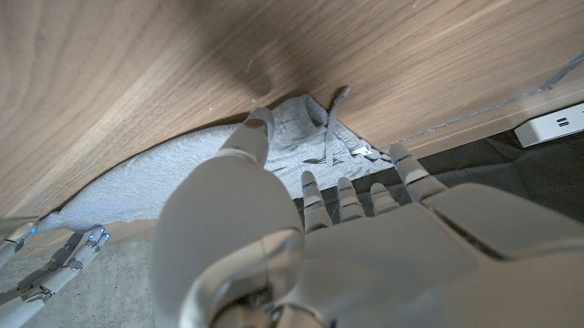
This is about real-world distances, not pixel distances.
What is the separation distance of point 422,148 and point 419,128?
0.544 feet

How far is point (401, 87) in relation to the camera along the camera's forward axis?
0.638 feet

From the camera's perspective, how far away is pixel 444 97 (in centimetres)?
23.7

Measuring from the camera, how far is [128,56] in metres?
0.104

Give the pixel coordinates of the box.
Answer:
(553, 124)

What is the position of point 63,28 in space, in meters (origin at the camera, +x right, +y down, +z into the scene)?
(-0.097, -0.056, 0.086)

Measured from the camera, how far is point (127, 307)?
0.841 meters

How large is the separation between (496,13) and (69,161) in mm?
350

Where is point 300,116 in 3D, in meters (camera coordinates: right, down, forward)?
(0.007, -0.044, 0.169)

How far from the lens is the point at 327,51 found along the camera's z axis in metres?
0.131

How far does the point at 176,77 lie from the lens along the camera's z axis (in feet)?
0.402

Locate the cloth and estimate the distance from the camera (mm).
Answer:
(165, 187), 276 mm

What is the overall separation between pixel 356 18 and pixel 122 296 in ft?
3.851

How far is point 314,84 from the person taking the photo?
0.521 ft

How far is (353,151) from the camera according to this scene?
1.032 ft

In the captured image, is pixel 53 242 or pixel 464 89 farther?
pixel 53 242

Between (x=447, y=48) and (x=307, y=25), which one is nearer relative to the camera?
(x=307, y=25)

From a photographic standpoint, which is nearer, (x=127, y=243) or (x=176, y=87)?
(x=176, y=87)
